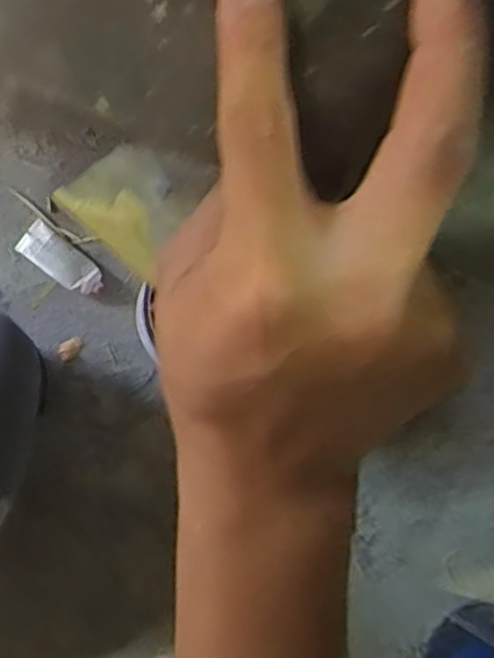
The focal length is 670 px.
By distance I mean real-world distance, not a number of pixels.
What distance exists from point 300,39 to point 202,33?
27mm

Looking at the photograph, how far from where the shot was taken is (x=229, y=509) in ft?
0.763

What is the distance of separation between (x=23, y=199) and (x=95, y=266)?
11.9 cm

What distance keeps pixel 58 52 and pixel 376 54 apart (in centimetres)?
9.0

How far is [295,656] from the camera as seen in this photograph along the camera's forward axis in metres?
0.259

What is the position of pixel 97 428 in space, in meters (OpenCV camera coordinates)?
(-0.163, 0.103, 0.733)

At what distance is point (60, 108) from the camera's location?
0.187 metres

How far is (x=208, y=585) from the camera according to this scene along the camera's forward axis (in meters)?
0.250

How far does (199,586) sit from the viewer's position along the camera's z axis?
0.826 ft

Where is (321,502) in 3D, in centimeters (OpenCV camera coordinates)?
(2.1, 5.2, 23.5)

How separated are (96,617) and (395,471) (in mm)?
349

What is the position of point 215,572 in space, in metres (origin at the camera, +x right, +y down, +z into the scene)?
(-0.013, 0.079, 0.247)

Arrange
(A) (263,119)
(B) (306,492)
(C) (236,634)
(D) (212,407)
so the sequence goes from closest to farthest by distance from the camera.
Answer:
1. (A) (263,119)
2. (D) (212,407)
3. (B) (306,492)
4. (C) (236,634)

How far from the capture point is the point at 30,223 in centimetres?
74.7

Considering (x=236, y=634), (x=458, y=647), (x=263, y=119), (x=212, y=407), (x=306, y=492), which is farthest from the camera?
(x=458, y=647)

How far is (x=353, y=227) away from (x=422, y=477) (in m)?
0.679

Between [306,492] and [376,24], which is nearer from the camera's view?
[376,24]

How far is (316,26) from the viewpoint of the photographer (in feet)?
0.606

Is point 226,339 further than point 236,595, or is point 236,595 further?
point 236,595

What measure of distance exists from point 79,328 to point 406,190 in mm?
625

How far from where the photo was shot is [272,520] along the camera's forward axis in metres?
0.232

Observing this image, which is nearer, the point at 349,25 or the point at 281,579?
the point at 349,25

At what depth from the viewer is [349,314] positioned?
0.181m
